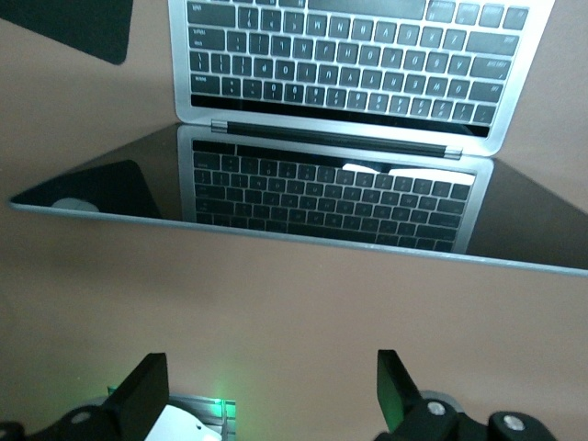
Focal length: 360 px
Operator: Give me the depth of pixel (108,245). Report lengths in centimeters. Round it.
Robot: 42
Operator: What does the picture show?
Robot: An open silver laptop with black keys sits on a tan surface, its dark screen reflecting the keyboard, with two black gripper fingers at the bottom edge.
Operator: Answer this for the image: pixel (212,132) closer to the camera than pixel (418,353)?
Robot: Yes.
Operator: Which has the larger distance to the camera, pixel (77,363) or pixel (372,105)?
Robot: pixel (77,363)
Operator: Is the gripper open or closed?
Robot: It is open.
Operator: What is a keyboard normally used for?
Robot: It is used for typing text and commands into a computer.
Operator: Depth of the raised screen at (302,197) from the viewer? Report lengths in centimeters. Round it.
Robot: 20
